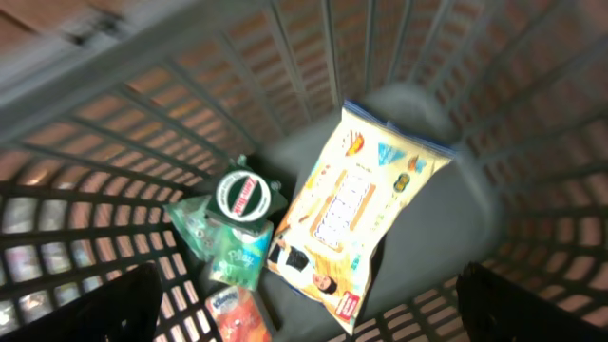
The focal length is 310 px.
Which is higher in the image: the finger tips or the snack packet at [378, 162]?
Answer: The snack packet at [378, 162]
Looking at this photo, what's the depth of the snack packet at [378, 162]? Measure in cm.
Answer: 34.6 cm
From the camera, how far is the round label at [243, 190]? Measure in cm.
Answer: 33.6 cm
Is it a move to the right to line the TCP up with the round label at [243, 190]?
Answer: No
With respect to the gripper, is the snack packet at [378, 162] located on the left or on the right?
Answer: Right
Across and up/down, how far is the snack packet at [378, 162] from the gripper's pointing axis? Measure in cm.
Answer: 8.2 cm right / 7.1 cm down
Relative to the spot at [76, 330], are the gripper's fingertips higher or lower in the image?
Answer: Higher
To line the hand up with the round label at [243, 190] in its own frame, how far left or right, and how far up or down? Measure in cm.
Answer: 6.7 cm left / 9.4 cm down
